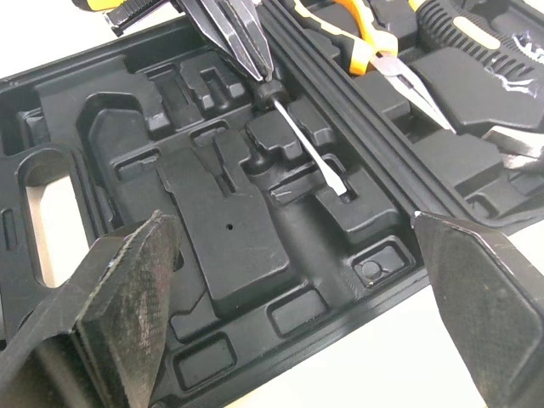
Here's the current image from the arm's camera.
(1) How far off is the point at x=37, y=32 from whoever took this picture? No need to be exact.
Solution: 29 centimetres
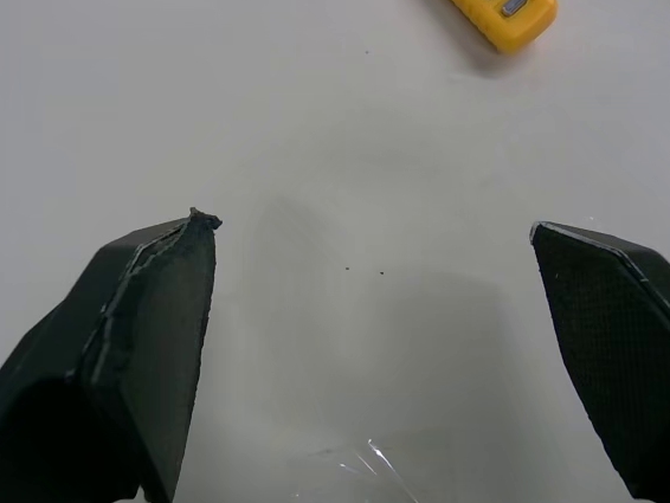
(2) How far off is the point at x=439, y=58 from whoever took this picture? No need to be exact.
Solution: 13 centimetres
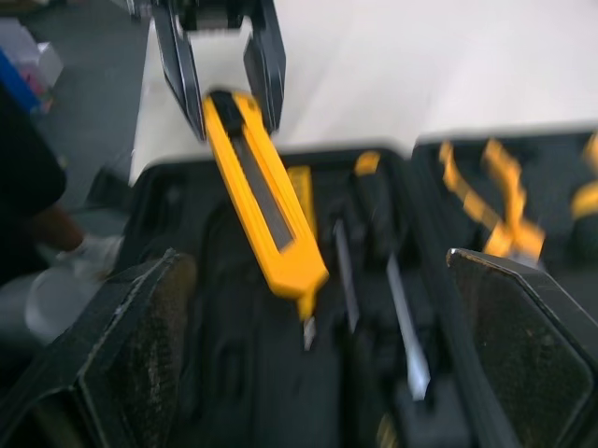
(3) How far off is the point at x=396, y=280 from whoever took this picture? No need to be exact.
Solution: 22 centimetres
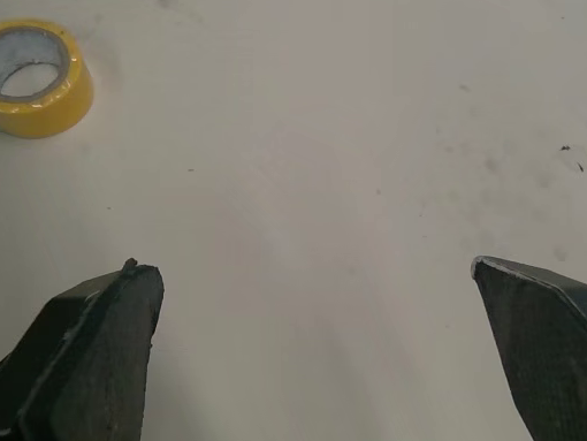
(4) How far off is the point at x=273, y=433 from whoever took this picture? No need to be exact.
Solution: 15 centimetres
